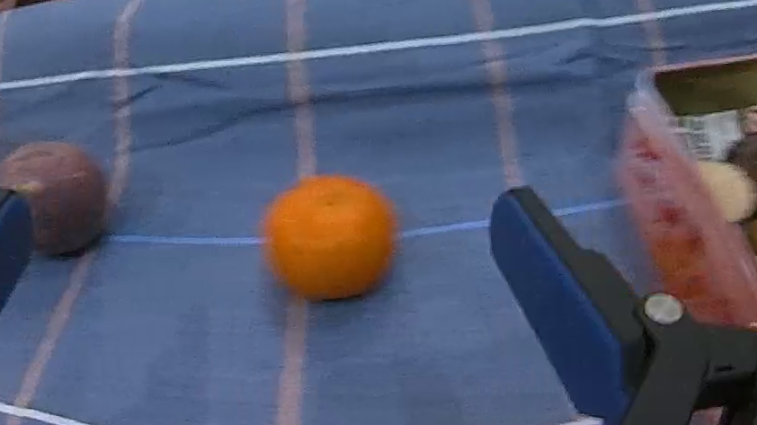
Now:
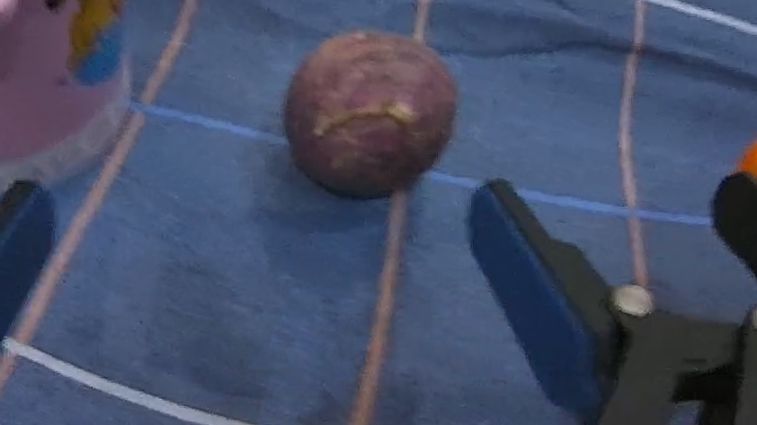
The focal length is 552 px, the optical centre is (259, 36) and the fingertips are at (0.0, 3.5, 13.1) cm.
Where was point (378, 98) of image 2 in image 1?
[17, 181]
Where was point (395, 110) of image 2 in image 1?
[28, 186]
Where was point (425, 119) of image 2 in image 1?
[51, 189]
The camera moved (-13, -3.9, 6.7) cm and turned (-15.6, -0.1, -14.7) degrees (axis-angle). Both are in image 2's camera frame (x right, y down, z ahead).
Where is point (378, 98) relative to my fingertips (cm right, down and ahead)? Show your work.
In image 1: (17, 181)
Lens distortion: too large to triangulate
Depth ≈ 13.7 cm
Right of the camera = (x - centre x) × depth / focal length = (378 - 259) × 13.7 / 552 = 3.0 cm
Down from the camera = (y - centre y) × depth / focal length = (98 - 36) × 13.7 / 552 = 1.5 cm
From the fingertips = (right, down, depth) - fingertips = (3.0, 1.5, 13.7) - (0.0, 3.5, 13.1) = (3.0, -2.0, 0.6) cm
Between the fingers? maybe
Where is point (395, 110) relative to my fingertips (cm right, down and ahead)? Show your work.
In image 1: (28, 186)
Lens distortion: too large to triangulate
Depth ≈ 13.6 cm
Right of the camera = (x - centre x) × depth / focal length = (395 - 259) × 13.6 / 552 = 3.4 cm
Down from the camera = (y - centre y) × depth / focal length = (110 - 36) × 13.6 / 552 = 1.8 cm
From the fingertips = (right, down, depth) - fingertips = (3.4, 1.8, 13.6) - (0.0, 3.5, 13.1) = (3.4, -1.7, 0.5) cm
Between the fingers? maybe
